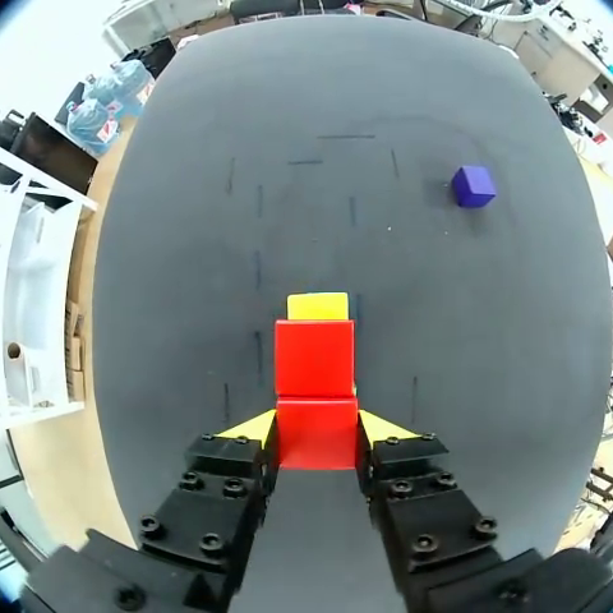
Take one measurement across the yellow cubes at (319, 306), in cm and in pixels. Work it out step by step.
True size ≈ 3.0 cm
Edge pixels: (287, 306), (348, 306)
Apparent size = 348 - 287 = 61 px
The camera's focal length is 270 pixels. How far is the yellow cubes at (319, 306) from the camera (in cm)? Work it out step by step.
Depth = focal length × true size / apparent size = 270 × 3.0 / 61 = 13.3 cm
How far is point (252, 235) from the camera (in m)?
0.231
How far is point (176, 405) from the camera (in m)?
0.224
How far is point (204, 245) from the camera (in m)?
0.233
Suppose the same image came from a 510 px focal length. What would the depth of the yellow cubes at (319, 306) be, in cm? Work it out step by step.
Depth = focal length × true size / apparent size = 510 × 3.0 / 61 = 25.1 cm
